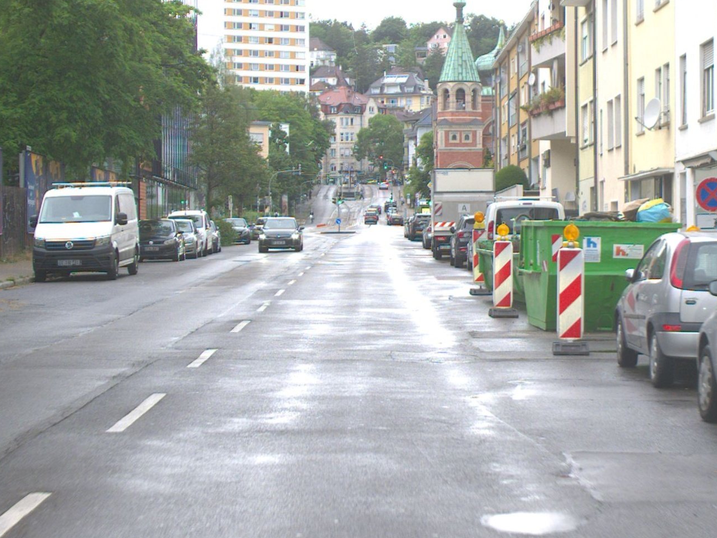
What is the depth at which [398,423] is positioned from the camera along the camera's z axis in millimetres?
13949

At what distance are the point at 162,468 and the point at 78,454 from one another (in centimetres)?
78

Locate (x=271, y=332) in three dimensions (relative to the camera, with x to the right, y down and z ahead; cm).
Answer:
(-107, 78, 2357)

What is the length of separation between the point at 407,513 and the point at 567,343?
11623mm

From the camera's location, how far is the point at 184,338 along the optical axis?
22.5 metres

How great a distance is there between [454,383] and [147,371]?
9.67ft

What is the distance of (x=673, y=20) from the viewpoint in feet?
163

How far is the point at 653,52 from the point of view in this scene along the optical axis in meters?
53.2

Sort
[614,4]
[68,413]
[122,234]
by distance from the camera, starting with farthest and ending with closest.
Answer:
[614,4] > [122,234] > [68,413]

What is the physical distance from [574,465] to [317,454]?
64.6 inches

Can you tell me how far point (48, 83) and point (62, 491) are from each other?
53.4 metres

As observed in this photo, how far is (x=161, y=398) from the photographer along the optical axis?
15.5m

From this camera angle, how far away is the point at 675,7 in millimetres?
49368

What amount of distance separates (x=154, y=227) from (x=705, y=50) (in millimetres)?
15326

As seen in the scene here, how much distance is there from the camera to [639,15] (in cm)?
5467

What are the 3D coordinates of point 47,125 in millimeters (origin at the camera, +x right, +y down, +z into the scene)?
(-10277, -4702, 62954)

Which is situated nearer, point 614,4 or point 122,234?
point 122,234

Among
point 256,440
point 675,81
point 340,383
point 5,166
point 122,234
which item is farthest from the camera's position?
point 5,166

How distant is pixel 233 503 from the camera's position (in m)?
10.3

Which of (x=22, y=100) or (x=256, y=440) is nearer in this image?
(x=256, y=440)

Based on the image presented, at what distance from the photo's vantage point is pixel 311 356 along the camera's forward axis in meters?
20.1

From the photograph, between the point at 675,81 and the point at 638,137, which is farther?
the point at 638,137

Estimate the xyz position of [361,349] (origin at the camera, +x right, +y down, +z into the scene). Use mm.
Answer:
(28, 872, 20867)
